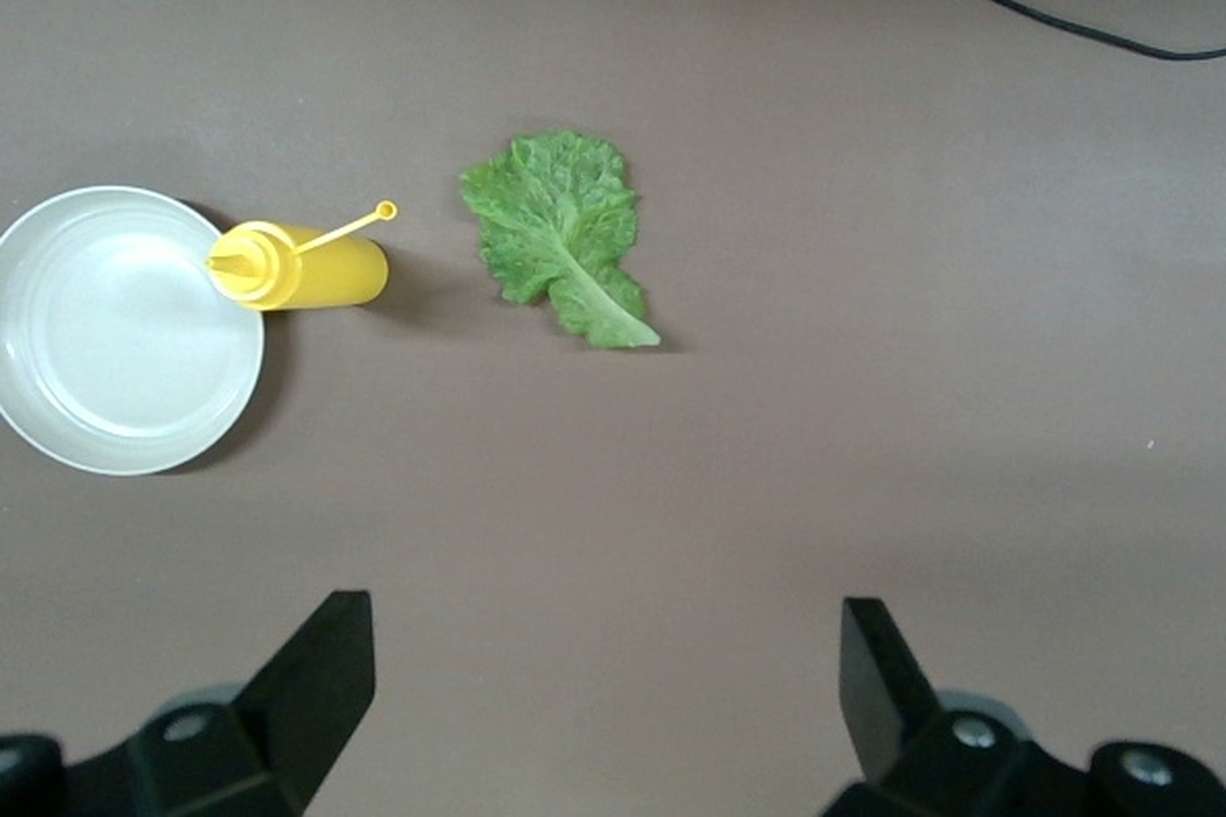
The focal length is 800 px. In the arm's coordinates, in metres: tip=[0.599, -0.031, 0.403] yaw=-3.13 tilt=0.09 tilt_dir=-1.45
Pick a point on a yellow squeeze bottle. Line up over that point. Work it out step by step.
Yellow squeeze bottle: at (273, 267)
Spot straight below the gripper: (652, 394)
Gap right in the image ≈ -0.193 m
Gap up in the image ≈ 0.085 m
Image right, in the arm's axes = (cos(yaw), sin(yaw)) = (cos(-3.13), sin(-3.13)) = (-1.000, -0.012)
Image up, in the arm's axes = (-sin(yaw), cos(yaw)) = (0.012, -1.000)
Move = gap right × image right + gap up × image up = -0.193 × (-1.000, -0.012) + 0.085 × (0.012, -1.000) = (0.194, -0.083) m
New position = tip + move = (0.599, -0.031) + (0.194, -0.083) = (0.793, -0.114) m
Distance to move = √(0.194² + (-0.083)²) = 0.211 m
Lined up to begin with (within 0.02 m)? 0.211 ≥ 0.02, so no
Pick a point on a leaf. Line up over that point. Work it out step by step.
Leaf: at (553, 201)
Spot straight below the gripper: (652, 394)
Gap right in the image ≈ -0.065 m
Gap up in the image ≈ 0.135 m
Image right, in the arm's axes = (cos(yaw), sin(yaw)) = (cos(-3.13), sin(-3.13)) = (-1.000, -0.012)
Image up, in the arm's axes = (-sin(yaw), cos(yaw)) = (0.012, -1.000)
Move = gap right × image right + gap up × image up = -0.065 × (-1.000, -0.012) + 0.135 × (0.012, -1.000) = (0.067, -0.134) m
New position = tip + move = (0.599, -0.031) + (0.067, -0.134) = (0.666, -0.165) m
Distance to move = √(0.067² + (-0.134)²) = 0.150 m
Lined up to begin with (within 0.02 m)? 0.150 ≥ 0.02, so no
